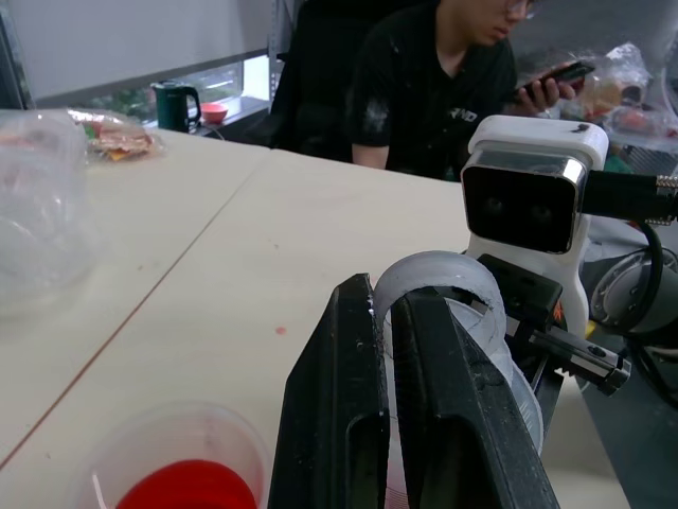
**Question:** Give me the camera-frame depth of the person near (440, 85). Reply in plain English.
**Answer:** That's 919 millimeters.

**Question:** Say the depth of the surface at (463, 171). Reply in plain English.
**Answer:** Maybe 157 millimeters.

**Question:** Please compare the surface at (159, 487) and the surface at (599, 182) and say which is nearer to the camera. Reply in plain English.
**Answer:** the surface at (599, 182)

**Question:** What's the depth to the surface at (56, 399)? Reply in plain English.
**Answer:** 274 millimeters, roughly.

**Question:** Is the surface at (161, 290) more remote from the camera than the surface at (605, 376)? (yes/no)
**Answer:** Yes

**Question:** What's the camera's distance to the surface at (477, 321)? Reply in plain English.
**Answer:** 97 millimeters from the camera.

